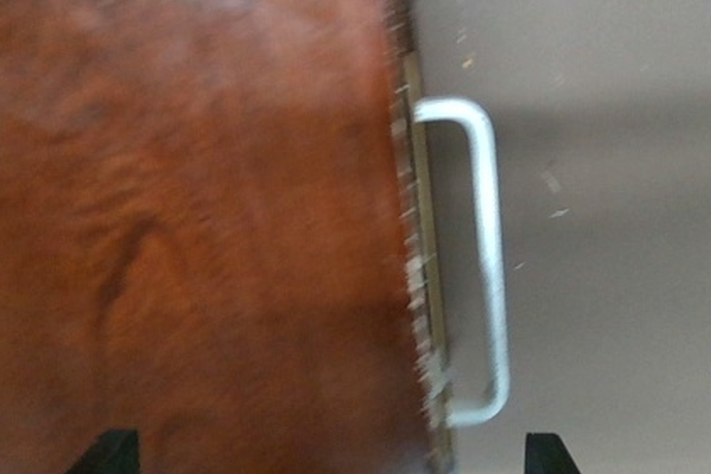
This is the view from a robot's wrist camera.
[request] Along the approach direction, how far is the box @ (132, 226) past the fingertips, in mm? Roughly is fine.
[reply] ~89 mm.
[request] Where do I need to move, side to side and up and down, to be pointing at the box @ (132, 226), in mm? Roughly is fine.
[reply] 82 mm to the left, then 44 mm up.
